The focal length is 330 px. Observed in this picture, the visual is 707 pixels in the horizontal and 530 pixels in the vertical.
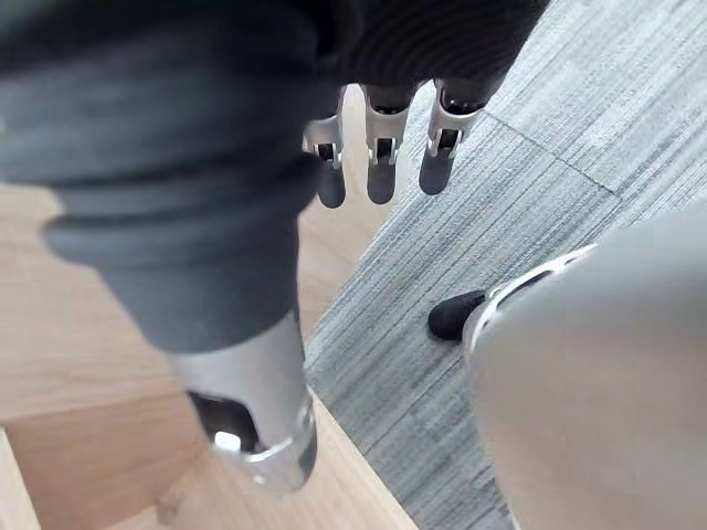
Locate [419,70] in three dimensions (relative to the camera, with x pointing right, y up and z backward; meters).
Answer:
(0.014, 0.040, -0.064)

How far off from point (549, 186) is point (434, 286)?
0.249 meters

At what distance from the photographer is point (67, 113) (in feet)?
0.116

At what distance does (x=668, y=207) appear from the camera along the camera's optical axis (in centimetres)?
48.4

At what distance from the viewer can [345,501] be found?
52.7 cm

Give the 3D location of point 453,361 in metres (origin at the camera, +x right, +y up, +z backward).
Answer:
(0.183, -0.141, -0.559)

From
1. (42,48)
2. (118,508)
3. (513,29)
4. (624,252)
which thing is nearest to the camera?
(42,48)

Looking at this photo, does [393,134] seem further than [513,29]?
Yes

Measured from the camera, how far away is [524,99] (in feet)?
1.937

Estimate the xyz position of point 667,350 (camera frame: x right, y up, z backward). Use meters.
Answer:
(0.083, -0.019, -0.085)

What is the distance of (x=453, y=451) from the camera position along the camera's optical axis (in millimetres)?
535

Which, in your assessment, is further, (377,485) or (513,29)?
(377,485)

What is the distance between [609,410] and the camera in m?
0.094

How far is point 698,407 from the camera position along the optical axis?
79 mm

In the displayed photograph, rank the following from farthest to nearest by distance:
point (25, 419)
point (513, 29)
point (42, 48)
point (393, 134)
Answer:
point (25, 419) > point (393, 134) > point (513, 29) > point (42, 48)

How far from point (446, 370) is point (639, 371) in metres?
0.498

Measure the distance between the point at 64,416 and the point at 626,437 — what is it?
0.395m

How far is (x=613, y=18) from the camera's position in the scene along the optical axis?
55.7 cm

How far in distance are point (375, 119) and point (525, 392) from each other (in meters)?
0.119

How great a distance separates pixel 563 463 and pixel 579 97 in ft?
2.178

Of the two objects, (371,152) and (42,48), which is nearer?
(42,48)

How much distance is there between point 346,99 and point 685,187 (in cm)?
51.6

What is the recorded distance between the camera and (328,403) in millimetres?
622
